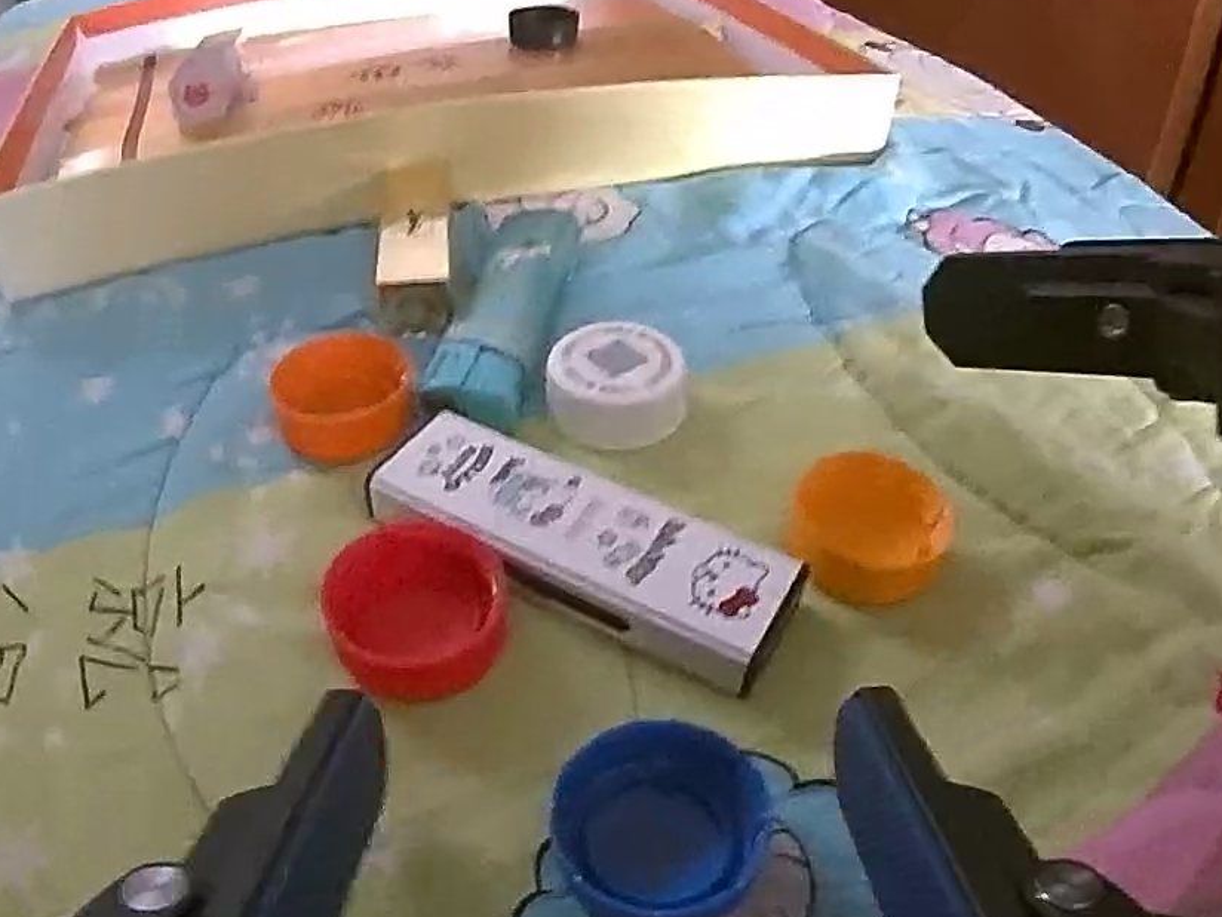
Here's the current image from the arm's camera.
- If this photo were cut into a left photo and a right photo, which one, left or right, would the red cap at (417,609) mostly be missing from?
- right
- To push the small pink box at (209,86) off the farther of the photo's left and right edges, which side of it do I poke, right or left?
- left
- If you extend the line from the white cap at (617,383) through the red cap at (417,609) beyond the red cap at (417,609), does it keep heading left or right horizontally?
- left
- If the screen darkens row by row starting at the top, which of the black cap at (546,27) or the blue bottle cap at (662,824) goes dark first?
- the black cap
